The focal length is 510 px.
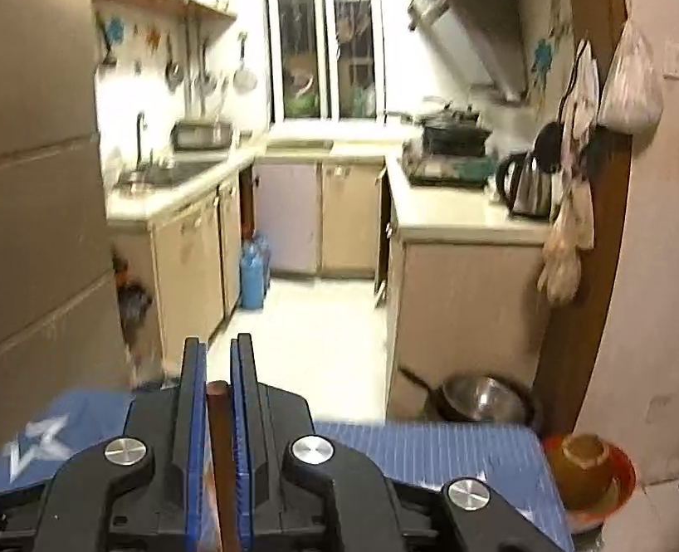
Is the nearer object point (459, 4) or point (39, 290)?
point (39, 290)

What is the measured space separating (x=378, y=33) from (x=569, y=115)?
7.596ft

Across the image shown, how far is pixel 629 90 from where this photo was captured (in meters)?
1.011

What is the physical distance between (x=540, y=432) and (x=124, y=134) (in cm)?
229.0

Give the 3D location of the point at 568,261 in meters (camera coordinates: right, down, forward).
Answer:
(0.638, -0.021, 1.312)

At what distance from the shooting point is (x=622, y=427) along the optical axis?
140.2cm

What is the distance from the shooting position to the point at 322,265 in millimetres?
3152

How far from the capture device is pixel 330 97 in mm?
3346

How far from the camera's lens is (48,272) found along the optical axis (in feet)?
3.111

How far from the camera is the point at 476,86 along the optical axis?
7.764 feet

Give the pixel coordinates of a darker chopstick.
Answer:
(229, 531)

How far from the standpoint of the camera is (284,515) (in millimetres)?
73

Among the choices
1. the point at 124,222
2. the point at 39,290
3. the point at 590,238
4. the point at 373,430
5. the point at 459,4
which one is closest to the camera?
the point at 373,430

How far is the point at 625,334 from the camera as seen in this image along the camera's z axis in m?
1.283

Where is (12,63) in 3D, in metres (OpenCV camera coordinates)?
(-0.600, -0.397, 0.752)

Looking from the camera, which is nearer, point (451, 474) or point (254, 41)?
point (451, 474)

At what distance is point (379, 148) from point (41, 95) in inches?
91.16

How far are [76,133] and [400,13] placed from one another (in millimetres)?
2691
